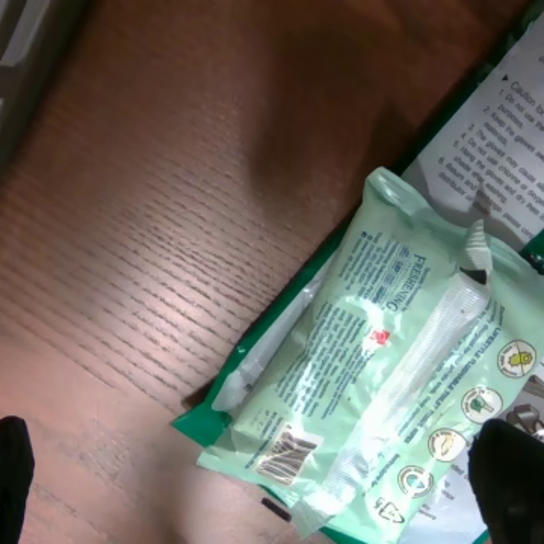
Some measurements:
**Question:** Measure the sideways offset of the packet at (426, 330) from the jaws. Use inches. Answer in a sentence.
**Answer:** The side offset from the fingertips to the packet at (426, 330) works out to 2.3 inches right.

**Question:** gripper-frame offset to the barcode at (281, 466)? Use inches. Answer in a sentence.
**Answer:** In the end effector's own frame, reaching the barcode at (281, 466) takes a move of 0.5 inches right, 2.8 inches down and 2.4 inches forward.

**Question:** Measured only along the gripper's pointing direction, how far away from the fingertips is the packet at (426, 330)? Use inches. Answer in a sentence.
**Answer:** The packet at (426, 330) lies ahead of the gripper tips, along the gripper axis, by 2.6 inches.

